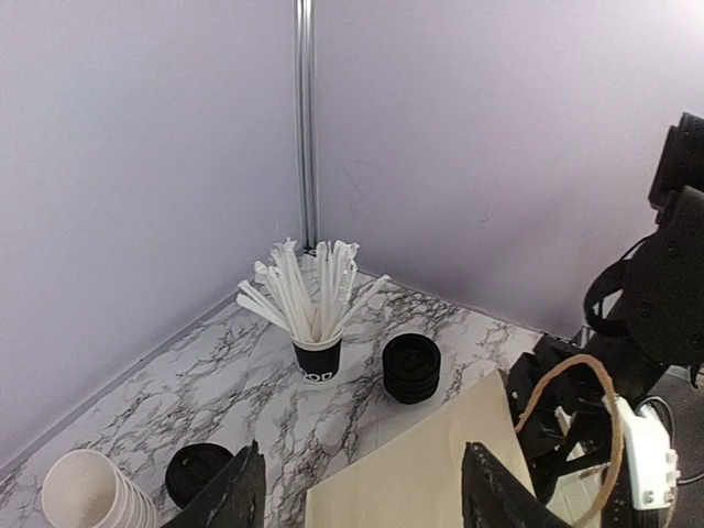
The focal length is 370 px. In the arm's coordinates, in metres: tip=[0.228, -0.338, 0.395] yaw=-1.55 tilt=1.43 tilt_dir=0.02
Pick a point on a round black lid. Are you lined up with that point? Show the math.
Round black lid: at (196, 462)
Going straight down, the gripper lands: below the picture
Gap right in the picture ≈ -0.175 m
Gap up in the picture ≈ 0.127 m
Picture right, in the arm's axes = (cos(yaw), sin(yaw)) = (cos(-1.55), sin(-1.55)) = (0.021, -1.000)
Picture up, in the arm's axes = (-sin(yaw), cos(yaw)) = (1.000, 0.021)
Move = gap right × picture right + gap up × picture up = -0.175 × (0.021, -1.000) + 0.127 × (1.000, 0.021) = (0.123, 0.178) m
Target = tip + move = (0.228, -0.338) + (0.123, 0.178) = (0.351, -0.160) m
Length of the move = √(0.123² + 0.178²) = 0.216 m
Lined up (within 0.02 m)? 0.216 ≥ 0.02, so no
